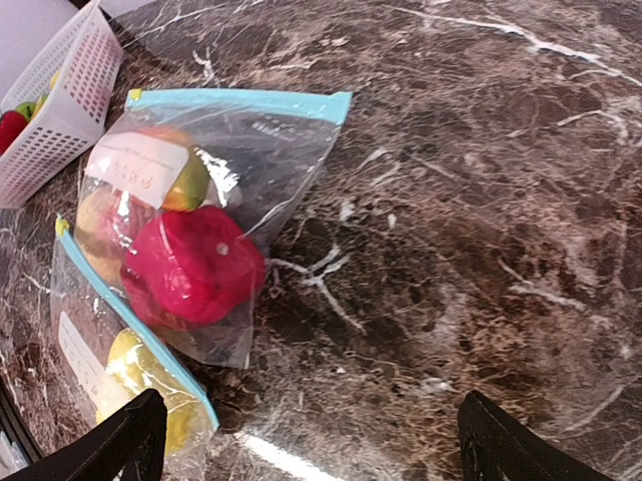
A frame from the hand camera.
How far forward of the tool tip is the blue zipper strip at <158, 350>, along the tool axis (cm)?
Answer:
5.4 centimeters more.
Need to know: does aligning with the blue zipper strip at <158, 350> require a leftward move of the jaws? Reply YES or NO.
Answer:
YES
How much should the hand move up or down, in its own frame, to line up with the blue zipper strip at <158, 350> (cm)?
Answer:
Go 2.9 centimeters down.
